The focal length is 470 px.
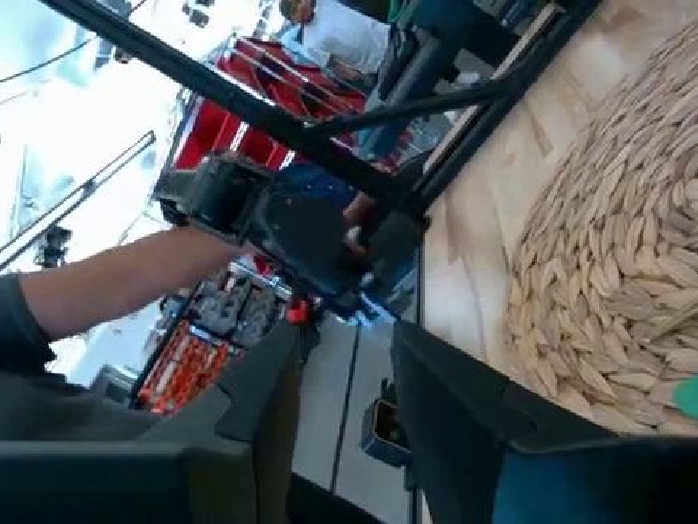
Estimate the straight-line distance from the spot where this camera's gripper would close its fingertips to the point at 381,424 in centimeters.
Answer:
35.1

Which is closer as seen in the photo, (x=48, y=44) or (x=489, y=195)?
(x=489, y=195)

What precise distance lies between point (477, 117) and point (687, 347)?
524mm

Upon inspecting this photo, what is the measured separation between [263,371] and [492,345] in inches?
14.91

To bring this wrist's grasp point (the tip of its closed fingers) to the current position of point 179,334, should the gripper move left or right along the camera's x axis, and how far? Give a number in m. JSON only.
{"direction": "left", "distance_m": 1.299}

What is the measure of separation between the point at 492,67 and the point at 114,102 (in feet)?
10.610

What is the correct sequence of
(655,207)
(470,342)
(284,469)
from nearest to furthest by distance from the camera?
(284,469), (655,207), (470,342)

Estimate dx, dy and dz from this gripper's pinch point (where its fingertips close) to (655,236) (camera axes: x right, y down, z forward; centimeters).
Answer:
(18.9, -3.4, 19.9)

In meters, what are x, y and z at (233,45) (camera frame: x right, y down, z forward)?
(-0.775, -1.443, 3.077)

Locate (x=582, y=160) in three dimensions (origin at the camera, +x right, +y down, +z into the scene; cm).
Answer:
(20.2, -8.8, 43.0)

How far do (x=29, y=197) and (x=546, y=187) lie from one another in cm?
414.4

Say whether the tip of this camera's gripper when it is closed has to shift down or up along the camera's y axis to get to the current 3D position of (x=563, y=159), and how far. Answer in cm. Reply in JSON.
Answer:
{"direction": "up", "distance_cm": 11.5}

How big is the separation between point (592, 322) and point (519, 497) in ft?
0.943

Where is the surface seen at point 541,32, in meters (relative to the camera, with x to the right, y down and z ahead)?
(0.249, -0.299, 0.635)

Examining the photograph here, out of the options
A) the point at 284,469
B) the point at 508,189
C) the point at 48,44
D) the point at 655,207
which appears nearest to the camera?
the point at 284,469

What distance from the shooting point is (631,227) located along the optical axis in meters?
0.331

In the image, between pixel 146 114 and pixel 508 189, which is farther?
pixel 146 114

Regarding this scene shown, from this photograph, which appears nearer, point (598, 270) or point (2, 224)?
point (598, 270)

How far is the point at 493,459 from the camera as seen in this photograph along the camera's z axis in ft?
0.207

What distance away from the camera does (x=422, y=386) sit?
0.086 m

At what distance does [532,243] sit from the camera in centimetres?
43.1

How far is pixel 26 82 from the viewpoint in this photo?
316.5 cm

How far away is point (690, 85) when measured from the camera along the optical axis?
363 millimetres

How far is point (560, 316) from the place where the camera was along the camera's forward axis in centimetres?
34.4

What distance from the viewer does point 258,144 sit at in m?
2.632

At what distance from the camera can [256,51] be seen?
3.052 m

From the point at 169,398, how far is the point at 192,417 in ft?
12.056
